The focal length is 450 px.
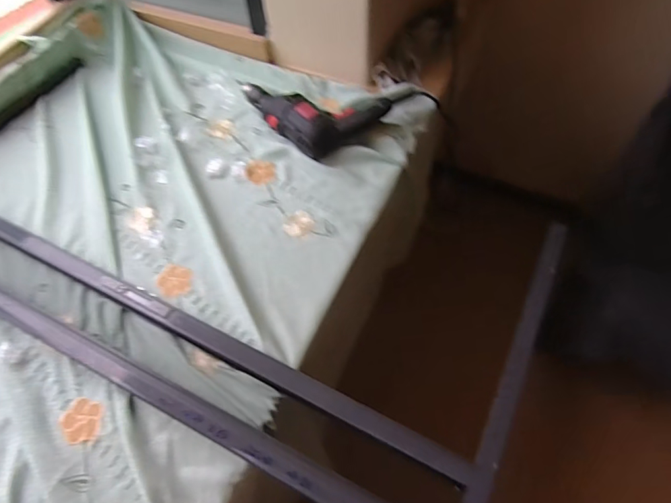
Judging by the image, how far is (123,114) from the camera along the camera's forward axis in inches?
38.27

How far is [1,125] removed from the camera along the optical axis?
0.993 metres

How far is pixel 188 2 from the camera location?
205.8 centimetres

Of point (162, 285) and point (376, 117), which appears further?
point (376, 117)

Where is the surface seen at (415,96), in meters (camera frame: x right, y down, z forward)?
(0.164, -0.317, 0.923)

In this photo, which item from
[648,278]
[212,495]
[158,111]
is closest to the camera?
[212,495]

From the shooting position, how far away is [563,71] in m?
1.790

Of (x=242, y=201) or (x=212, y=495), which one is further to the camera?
(x=242, y=201)

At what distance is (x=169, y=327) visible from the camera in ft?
2.323

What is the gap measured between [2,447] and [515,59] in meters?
2.066

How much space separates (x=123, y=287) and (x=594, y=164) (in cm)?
179.8

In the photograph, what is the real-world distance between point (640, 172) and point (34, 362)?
165.7 centimetres

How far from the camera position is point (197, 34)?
3.500 ft

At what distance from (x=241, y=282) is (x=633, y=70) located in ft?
5.455

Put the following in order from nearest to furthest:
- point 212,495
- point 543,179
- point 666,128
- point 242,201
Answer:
1. point 212,495
2. point 242,201
3. point 666,128
4. point 543,179

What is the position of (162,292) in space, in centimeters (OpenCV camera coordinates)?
(-28.7, 6.8, 75.0)

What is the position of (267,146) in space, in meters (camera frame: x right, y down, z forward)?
(-0.138, -0.213, 0.920)

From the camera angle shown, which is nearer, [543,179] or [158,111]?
[158,111]

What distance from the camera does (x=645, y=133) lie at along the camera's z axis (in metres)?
1.407

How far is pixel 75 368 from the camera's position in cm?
68.1

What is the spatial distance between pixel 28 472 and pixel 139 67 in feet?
2.776

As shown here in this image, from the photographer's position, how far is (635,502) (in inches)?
62.70

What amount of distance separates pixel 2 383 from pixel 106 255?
24.3 centimetres
